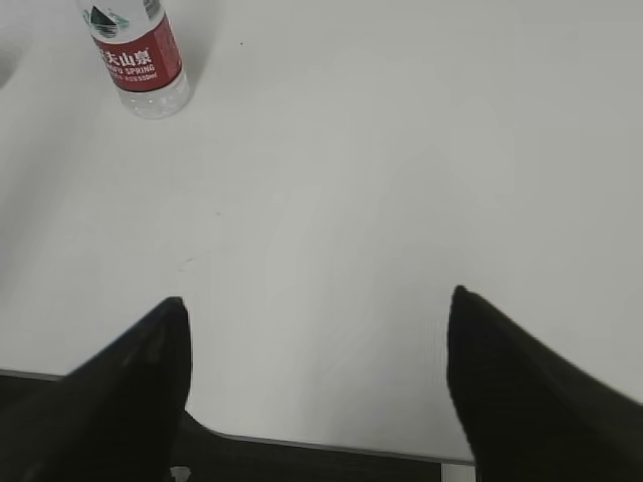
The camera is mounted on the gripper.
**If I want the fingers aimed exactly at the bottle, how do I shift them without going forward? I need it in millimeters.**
135 to the left / 46 up

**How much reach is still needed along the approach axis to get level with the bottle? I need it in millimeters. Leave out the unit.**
307

